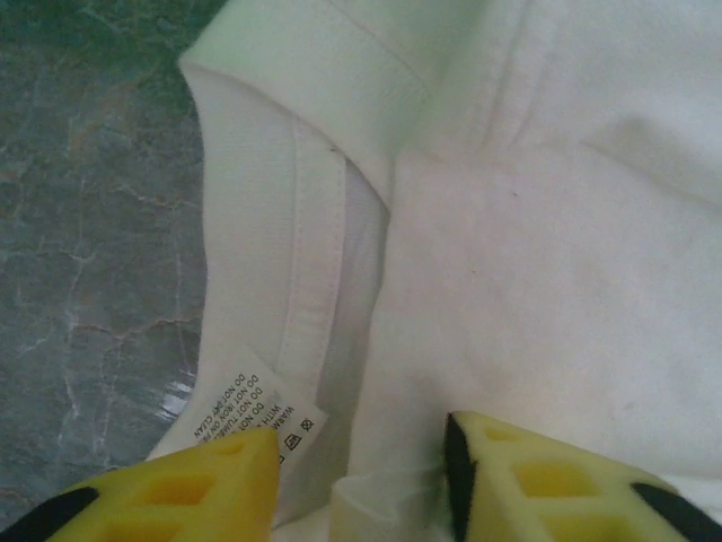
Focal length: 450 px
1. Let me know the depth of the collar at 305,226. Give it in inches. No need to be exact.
Close to 4 in.
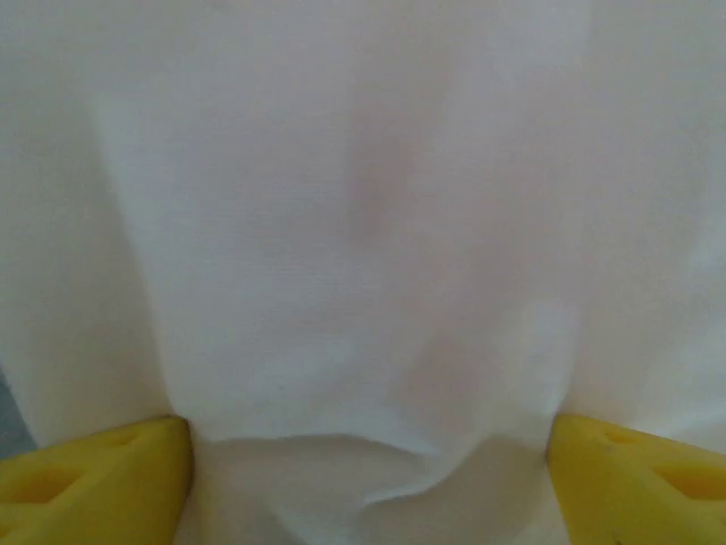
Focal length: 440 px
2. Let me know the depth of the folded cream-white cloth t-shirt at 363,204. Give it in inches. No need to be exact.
Close to 3 in.
